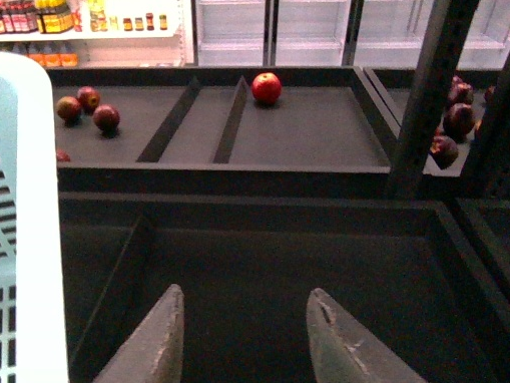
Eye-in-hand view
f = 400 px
What's the actual width across the red apple near column 106, row 118?
A: 0.04 meters
B: 0.08 meters
Answer: B
What's the actual width across the red fruit near column 267, row 85?
A: 0.09 meters
B: 0.05 meters
Answer: A
